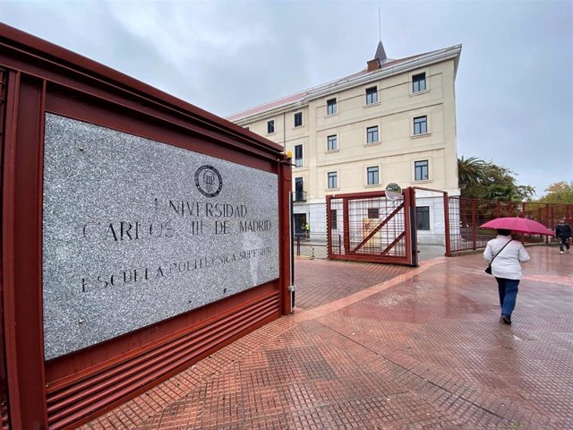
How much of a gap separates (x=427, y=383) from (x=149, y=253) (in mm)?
3026

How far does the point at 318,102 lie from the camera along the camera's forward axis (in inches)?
1014

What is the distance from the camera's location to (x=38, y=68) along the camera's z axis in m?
2.00

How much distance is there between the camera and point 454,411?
2375mm

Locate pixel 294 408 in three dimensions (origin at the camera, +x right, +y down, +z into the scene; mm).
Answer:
(66, 1686, 2412)

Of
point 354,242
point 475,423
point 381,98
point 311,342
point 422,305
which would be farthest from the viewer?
point 381,98

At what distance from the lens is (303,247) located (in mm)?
17594

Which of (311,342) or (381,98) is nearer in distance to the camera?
(311,342)

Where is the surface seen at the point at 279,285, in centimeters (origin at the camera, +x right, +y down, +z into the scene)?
(-11, 120, 472)

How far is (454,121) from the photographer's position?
1950 centimetres

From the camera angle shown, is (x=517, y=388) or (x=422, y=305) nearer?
(x=517, y=388)

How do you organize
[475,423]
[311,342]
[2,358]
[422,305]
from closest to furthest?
1. [2,358]
2. [475,423]
3. [311,342]
4. [422,305]

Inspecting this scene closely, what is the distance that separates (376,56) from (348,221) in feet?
91.6

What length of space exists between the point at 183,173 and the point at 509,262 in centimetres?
501

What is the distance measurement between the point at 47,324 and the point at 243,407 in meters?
1.67

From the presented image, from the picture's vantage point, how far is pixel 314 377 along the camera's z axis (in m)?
2.88

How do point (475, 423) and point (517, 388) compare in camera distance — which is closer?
point (475, 423)

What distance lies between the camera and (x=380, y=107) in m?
22.4

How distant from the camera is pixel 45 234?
2.00 m

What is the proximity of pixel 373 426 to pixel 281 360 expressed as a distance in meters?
1.26

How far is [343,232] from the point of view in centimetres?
1078

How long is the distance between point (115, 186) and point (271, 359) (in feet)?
8.17

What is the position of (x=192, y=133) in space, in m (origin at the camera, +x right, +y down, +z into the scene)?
(-1.07, -0.94, 3.18)
